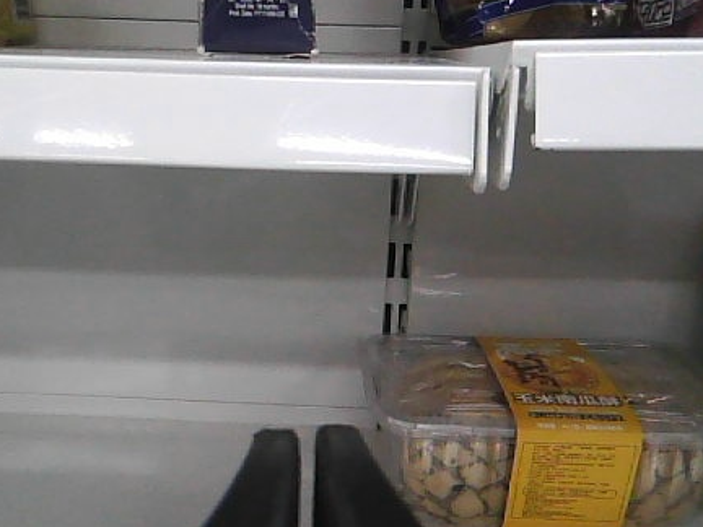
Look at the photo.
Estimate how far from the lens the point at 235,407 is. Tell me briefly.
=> The point at 235,407 is at a depth of 64.3 cm.
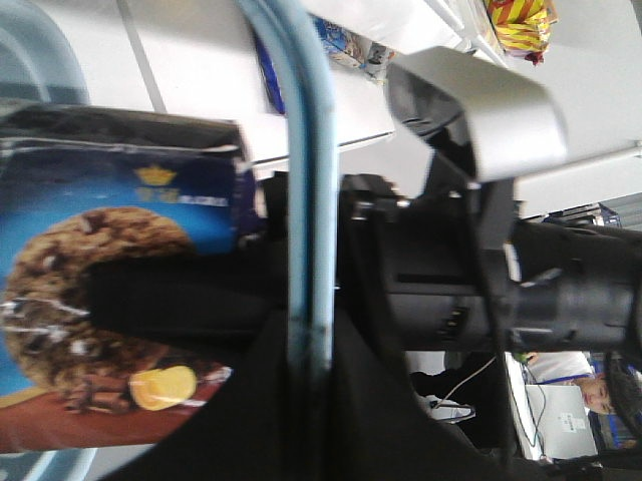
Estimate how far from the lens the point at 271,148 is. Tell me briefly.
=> The point at 271,148 is at a depth of 72.0 cm.
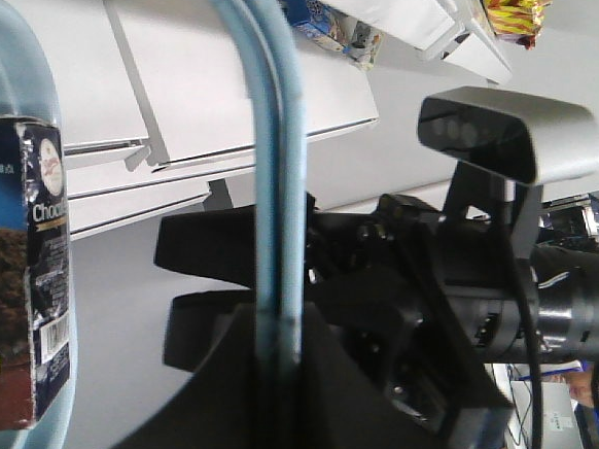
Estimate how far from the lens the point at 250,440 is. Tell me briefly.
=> The point at 250,440 is at a depth of 6.9 cm.
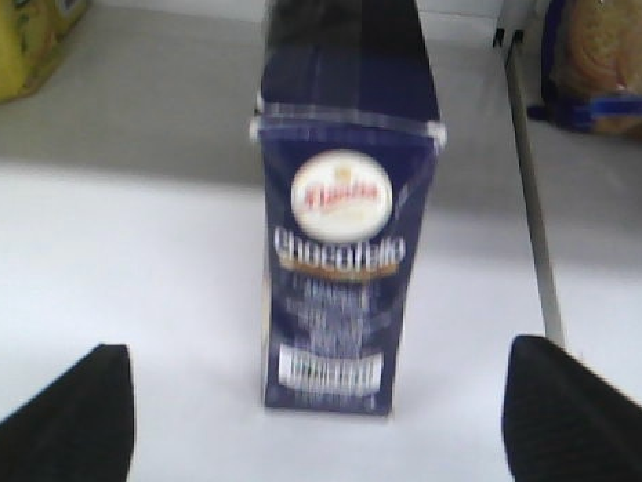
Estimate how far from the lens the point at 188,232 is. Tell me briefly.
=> The point at 188,232 is at a depth of 29.3 cm.
